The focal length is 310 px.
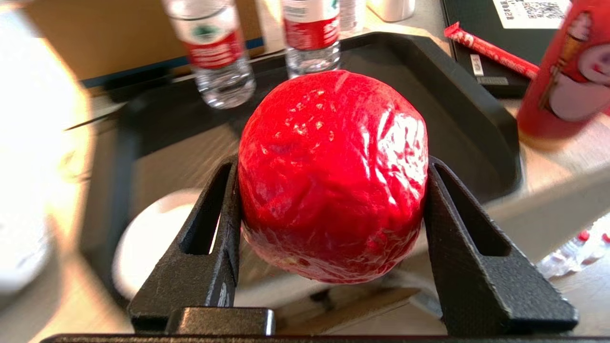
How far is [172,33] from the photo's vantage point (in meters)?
0.43

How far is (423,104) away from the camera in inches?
15.21

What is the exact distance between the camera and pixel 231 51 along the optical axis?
1.170 ft

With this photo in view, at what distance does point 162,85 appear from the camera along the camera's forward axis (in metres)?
0.47

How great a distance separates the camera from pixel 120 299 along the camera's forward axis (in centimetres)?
27.3

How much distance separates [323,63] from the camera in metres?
0.39

